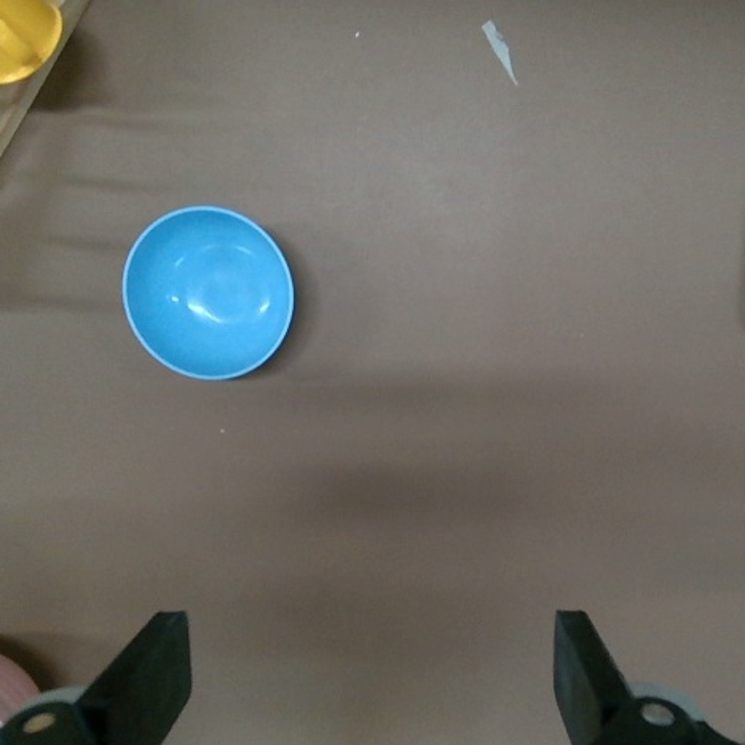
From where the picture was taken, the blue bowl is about 52.5 cm away.
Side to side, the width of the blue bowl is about 13.3 cm.
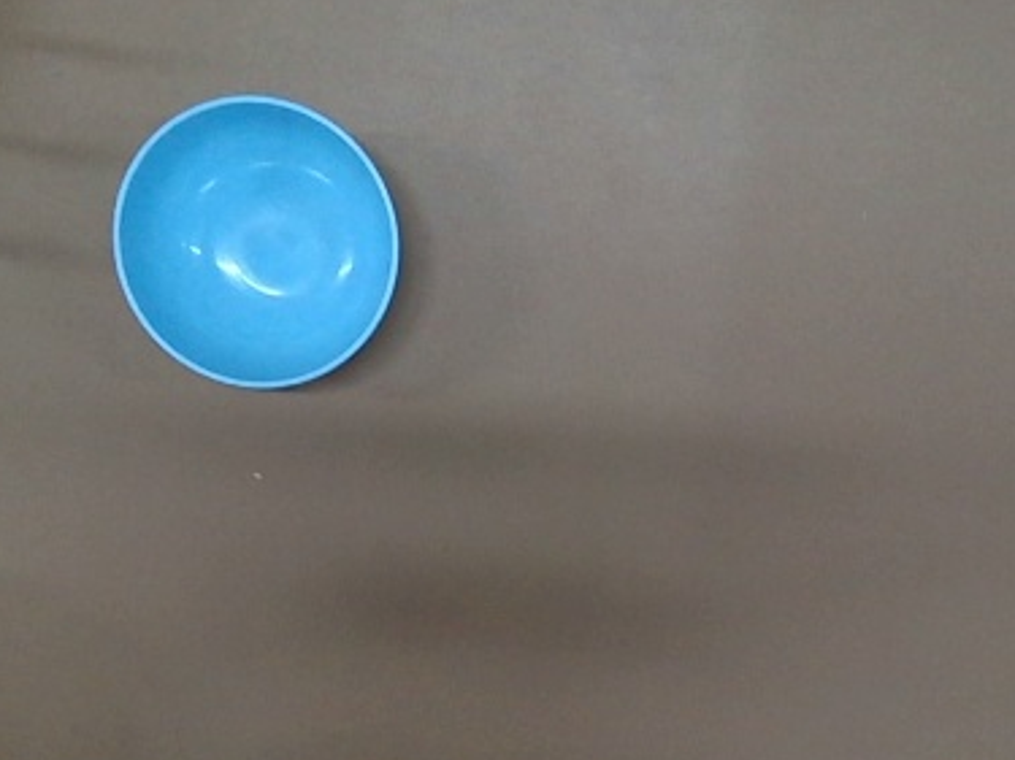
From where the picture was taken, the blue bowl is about 53.1 cm away.
